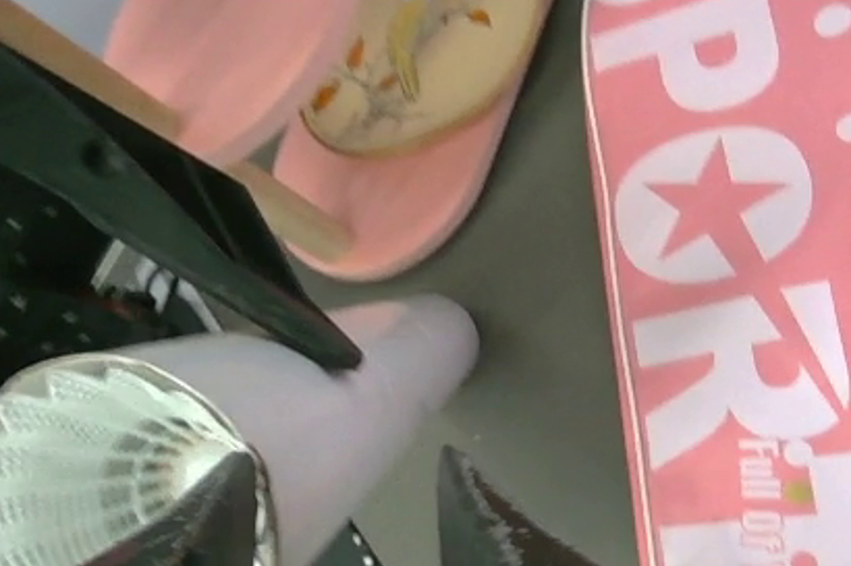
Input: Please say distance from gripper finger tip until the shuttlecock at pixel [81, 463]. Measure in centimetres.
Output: 5.6 cm
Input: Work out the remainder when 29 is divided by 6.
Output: The remainder is 5.
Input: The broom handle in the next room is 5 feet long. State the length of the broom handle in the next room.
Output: The broom handle is 5 feet long.
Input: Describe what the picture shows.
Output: A close view of a grey surface with a pink item printed with large white letters, rounded pink objects, a dark angled bar, a smooth whitish object and a white ribbed cone like a shuttlecock's skirt.
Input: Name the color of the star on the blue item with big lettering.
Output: The item with big lettering is pink rather than blue, and its star is pink too.
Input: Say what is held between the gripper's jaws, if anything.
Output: Nothing visible between the jaws
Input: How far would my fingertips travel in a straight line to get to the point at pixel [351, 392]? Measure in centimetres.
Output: 6.4 cm
